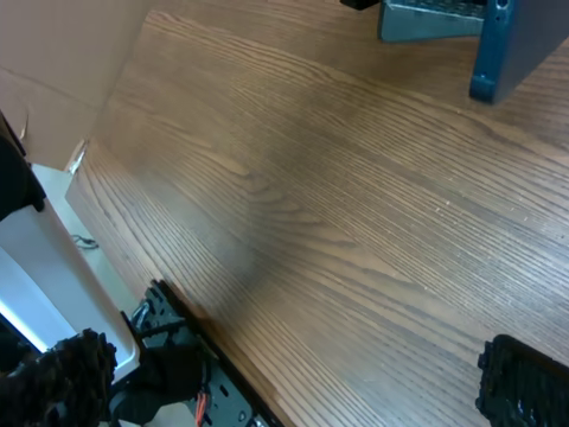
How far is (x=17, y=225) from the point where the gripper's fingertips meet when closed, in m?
0.211

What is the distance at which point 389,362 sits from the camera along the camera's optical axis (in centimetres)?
35.2

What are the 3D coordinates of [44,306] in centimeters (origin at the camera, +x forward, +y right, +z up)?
(27.1, -16.5, -6.4)

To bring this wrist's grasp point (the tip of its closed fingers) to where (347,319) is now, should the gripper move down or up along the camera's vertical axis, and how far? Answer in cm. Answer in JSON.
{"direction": "down", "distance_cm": 7.2}

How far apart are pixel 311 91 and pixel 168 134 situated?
0.283 meters

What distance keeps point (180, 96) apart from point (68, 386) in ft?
2.045

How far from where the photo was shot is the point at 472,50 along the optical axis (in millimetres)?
360

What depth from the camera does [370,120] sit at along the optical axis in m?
0.414

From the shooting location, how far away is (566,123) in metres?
0.300

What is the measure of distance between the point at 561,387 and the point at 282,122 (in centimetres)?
45.4

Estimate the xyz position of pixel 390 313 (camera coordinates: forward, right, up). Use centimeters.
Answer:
(36.0, 10.1, -9.5)

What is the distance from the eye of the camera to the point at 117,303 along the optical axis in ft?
2.093

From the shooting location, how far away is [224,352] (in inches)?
18.76

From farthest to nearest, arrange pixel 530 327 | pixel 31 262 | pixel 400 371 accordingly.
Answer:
pixel 400 371 → pixel 530 327 → pixel 31 262

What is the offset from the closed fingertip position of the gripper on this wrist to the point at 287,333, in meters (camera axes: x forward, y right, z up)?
(0.331, 0.000, -0.099)

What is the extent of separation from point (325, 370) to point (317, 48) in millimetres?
380

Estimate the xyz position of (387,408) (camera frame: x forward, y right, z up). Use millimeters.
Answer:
(345, 94, -178)

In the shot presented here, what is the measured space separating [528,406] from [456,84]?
350 mm

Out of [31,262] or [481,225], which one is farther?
[481,225]

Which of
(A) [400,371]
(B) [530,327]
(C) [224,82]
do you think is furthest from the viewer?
(C) [224,82]

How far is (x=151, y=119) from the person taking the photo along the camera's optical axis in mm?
689

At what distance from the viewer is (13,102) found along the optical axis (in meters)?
0.726

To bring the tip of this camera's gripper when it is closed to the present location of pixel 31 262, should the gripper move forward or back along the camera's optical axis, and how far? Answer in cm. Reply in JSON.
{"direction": "forward", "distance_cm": 15.4}

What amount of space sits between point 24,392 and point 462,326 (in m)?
0.326

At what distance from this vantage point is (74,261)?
10.70 inches

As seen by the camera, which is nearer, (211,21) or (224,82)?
(224,82)
